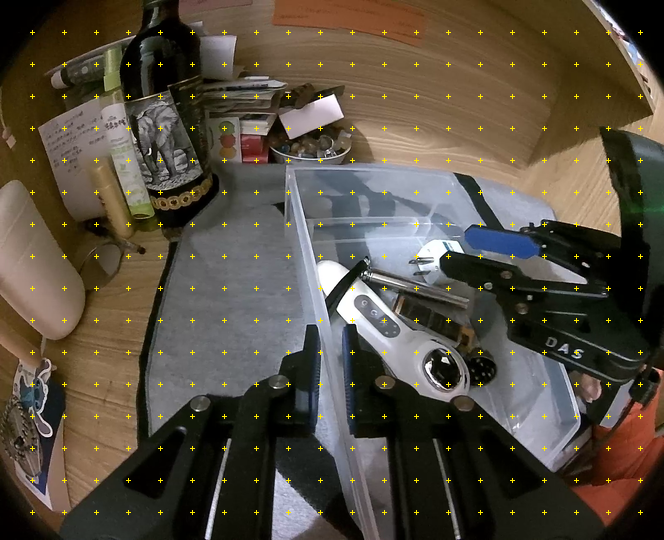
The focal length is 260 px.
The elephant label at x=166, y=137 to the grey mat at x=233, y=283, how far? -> approx. 13.2 cm
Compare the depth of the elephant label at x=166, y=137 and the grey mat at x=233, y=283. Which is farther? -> the grey mat
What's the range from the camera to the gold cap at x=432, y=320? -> approx. 19.2 cm
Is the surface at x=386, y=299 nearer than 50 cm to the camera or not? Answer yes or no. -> yes
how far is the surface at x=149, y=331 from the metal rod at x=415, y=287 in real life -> approx. 22.9 cm
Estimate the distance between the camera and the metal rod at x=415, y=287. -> approx. 20.6 cm
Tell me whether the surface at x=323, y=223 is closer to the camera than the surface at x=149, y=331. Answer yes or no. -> no
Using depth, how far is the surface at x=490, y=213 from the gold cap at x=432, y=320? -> approx. 25.0 cm
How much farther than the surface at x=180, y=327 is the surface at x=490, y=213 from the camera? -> approx. 16.0 cm
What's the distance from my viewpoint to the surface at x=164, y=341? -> approx. 16.3 cm
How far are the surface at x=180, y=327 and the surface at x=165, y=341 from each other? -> approx. 1.7 cm
